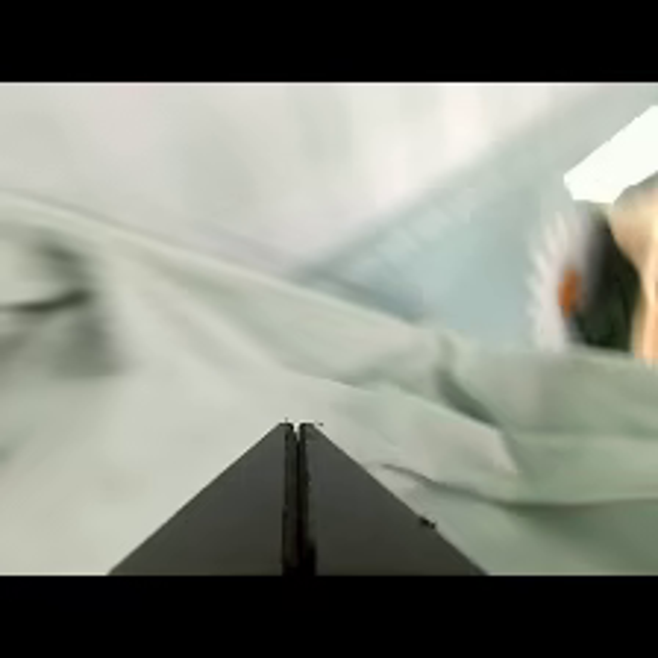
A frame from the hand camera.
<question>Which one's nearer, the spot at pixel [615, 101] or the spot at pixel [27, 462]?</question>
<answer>The closer one is the spot at pixel [27, 462].</answer>
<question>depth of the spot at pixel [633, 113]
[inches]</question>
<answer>Estimated at 24.3 inches.</answer>
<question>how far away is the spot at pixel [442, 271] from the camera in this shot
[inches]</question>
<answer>Somewhere near 19.1 inches.</answer>
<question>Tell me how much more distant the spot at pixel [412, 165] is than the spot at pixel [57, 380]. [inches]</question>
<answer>About 4.9 inches.</answer>
